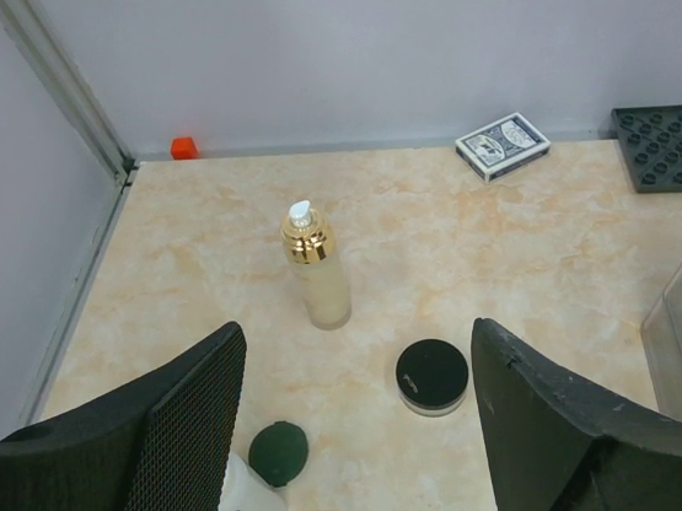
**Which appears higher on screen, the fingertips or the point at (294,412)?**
the fingertips

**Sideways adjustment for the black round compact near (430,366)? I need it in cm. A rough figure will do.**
right 6 cm

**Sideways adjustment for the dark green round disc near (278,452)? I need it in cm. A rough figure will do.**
left 7 cm

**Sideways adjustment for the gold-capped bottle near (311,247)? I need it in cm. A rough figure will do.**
left 4 cm

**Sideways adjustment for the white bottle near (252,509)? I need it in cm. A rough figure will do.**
left 7 cm

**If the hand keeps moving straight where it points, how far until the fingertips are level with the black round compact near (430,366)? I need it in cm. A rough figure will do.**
15 cm

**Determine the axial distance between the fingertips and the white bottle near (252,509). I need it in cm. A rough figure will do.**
2 cm

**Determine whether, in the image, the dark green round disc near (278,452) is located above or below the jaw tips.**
below

